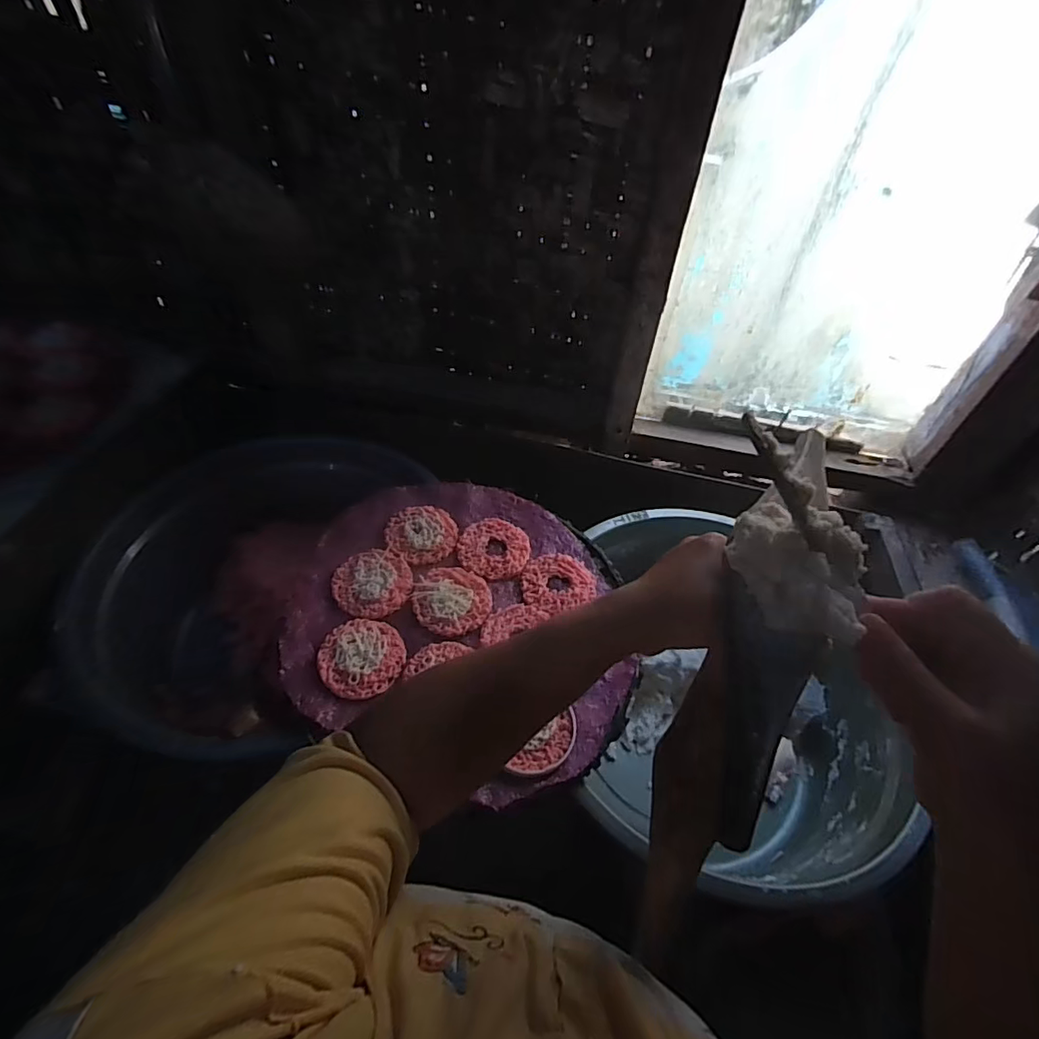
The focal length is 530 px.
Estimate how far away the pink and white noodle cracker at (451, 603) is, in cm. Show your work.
Endpoints: (410, 603), (492, 603)
Real size ≈ 8.7 cm
Size in the image = 492 - 410 = 82 px
Distance from the camera = focal length · real size / size in the image = 530 · 8.7 / 82 = 56.2 cm
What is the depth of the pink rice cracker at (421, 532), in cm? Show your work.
Endpoints: (384, 535), (458, 535)
Real size ≈ 8.6 cm
Size in the image = 458 - 384 = 74 px
Distance from the camera = focal length · real size / size in the image = 530 · 8.6 / 74 = 61.6 cm
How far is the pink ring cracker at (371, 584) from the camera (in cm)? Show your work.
Endpoints: (330, 584), (413, 584)
Real size ≈ 8.8 cm
Size in the image = 413 - 330 = 83 px
Distance from the camera = focal length · real size / size in the image = 530 · 8.8 / 83 = 56.2 cm
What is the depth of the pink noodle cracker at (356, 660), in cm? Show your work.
Endpoints: (316, 660), (406, 660)
Real size ≈ 8.7 cm
Size in the image = 406 - 316 = 90 px
Distance from the camera = focal length · real size / size in the image = 530 · 8.7 / 90 = 51.2 cm
